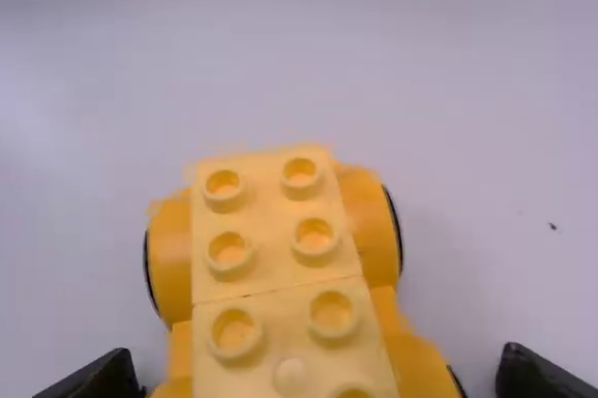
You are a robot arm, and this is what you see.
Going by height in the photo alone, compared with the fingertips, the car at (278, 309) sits higher.
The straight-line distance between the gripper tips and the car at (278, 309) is 3 centimetres.
